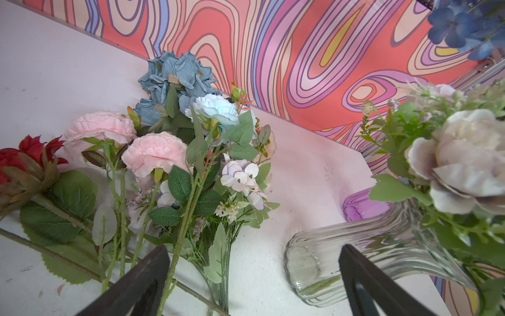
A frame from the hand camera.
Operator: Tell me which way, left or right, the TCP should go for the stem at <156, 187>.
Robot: From what I can see, left.
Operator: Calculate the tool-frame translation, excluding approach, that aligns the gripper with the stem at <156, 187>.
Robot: Move the gripper 11.5 cm left and 3.9 cm down.
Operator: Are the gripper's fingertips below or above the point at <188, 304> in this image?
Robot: In the image, the gripper's fingertips are above the point at <188, 304>.
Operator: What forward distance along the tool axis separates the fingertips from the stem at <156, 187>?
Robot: 11.4 cm more.
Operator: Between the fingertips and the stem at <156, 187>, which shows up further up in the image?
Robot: In the image, the stem at <156, 187> appears further up.
